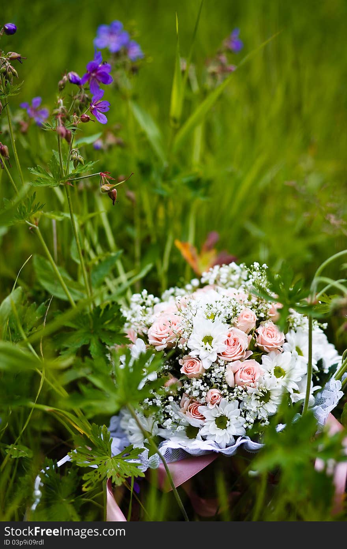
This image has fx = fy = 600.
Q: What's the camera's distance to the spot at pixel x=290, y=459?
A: Around 45.1 cm.
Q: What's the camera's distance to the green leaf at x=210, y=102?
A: Around 78.7 cm.
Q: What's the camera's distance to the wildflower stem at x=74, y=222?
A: Around 60.3 cm.
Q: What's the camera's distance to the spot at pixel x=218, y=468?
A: Around 62.1 cm.
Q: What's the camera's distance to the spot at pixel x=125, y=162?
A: Around 93.3 cm.
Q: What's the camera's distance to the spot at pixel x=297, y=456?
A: Around 45.5 cm.
